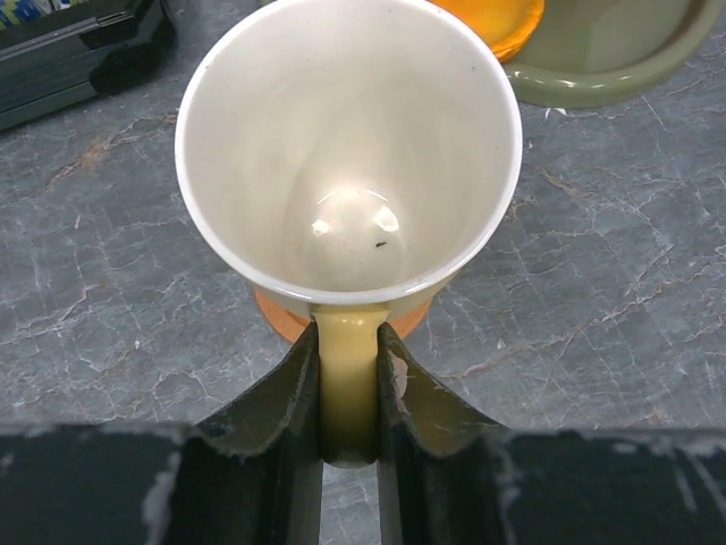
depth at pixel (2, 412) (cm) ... 22.8
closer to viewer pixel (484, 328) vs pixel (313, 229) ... pixel (313, 229)
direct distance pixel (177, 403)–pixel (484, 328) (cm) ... 14.9
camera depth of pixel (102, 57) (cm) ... 23.0
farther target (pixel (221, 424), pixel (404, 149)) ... pixel (404, 149)
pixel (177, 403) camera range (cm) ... 22.9
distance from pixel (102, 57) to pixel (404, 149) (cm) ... 16.9
